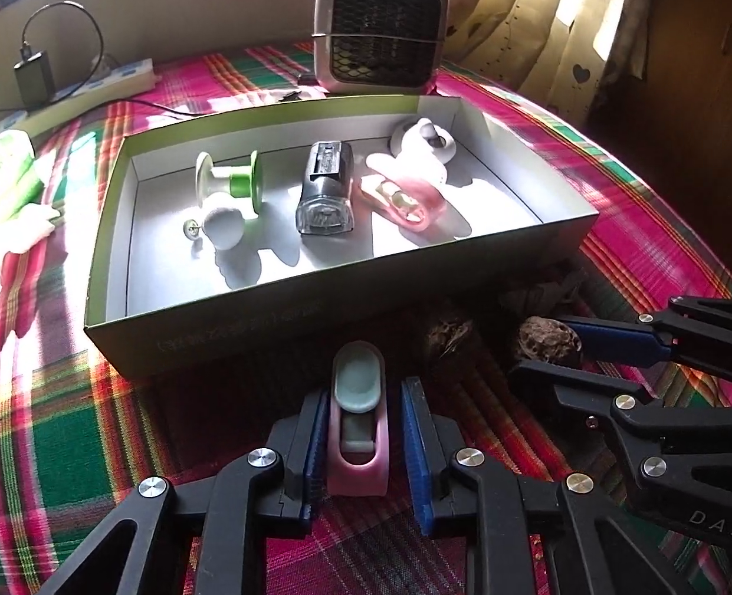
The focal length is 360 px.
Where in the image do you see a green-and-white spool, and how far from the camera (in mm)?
[231, 184], 161 mm

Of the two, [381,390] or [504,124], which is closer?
[381,390]

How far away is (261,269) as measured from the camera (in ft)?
0.52

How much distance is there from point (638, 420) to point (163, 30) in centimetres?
65.4

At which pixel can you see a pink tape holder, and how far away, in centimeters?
[402,196], 17.5 centimeters

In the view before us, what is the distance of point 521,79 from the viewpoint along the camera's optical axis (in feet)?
2.04

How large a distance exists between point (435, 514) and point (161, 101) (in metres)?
0.39

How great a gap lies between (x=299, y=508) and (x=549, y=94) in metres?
0.99

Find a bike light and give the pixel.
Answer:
[325, 193]

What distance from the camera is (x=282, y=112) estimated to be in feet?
0.67

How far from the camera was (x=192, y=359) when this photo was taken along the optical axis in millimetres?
122

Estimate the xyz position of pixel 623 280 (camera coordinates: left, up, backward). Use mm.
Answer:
(-166, 11, -191)

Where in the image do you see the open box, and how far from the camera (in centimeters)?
(269, 331), 12.7 centimeters

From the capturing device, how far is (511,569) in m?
0.04

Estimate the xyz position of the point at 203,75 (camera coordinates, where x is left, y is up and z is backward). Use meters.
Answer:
(0.190, 0.260, -0.337)

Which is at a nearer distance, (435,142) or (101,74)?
(435,142)

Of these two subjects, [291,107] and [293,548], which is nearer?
[293,548]

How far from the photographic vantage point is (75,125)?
0.835 feet

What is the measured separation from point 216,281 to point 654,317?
0.19 m

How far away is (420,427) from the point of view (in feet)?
0.29

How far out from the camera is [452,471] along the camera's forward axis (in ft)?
0.24

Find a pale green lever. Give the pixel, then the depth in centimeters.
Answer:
[359, 420], 10.4 centimeters
